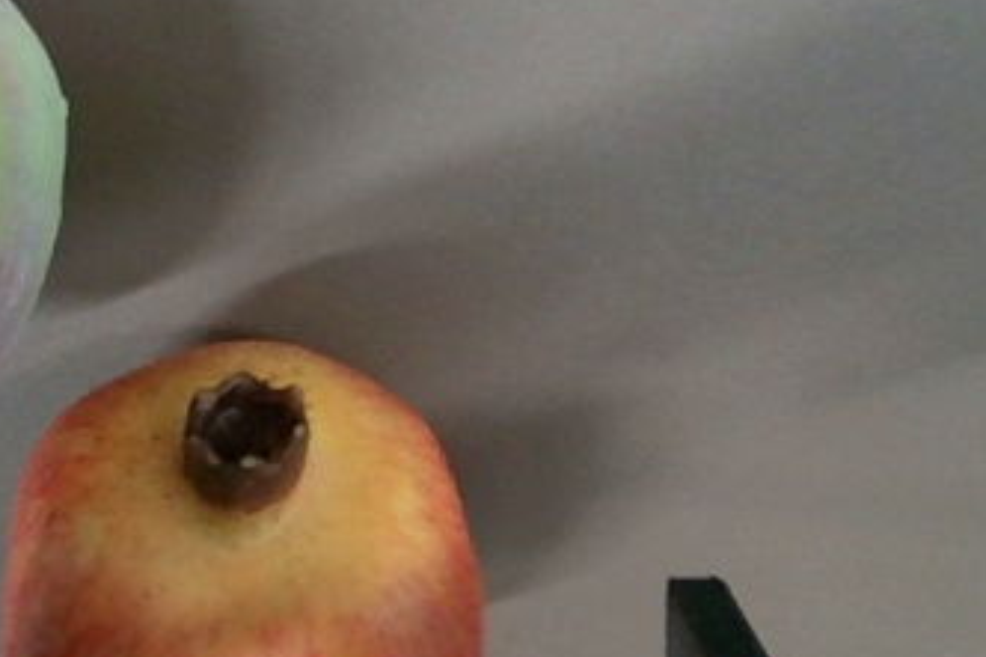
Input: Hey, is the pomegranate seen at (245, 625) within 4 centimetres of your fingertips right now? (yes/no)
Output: yes
